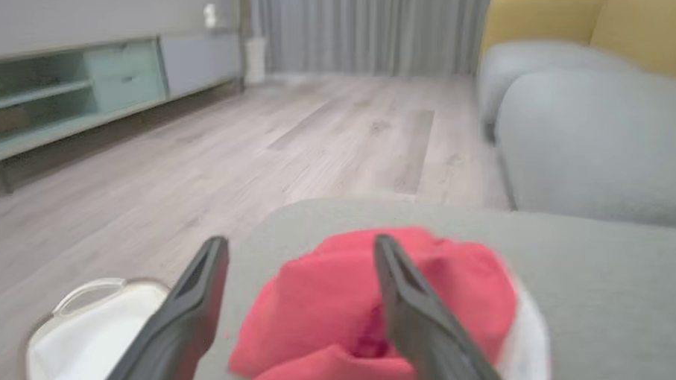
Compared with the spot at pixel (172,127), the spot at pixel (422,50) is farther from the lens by 5 ft.
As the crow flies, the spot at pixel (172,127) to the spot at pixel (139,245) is 4 ft.
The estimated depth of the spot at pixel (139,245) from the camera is 3 ft.
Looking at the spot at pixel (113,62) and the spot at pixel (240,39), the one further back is the spot at pixel (240,39).
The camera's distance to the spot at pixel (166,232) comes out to 3 ft.
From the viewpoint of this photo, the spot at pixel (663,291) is 1 ft away.
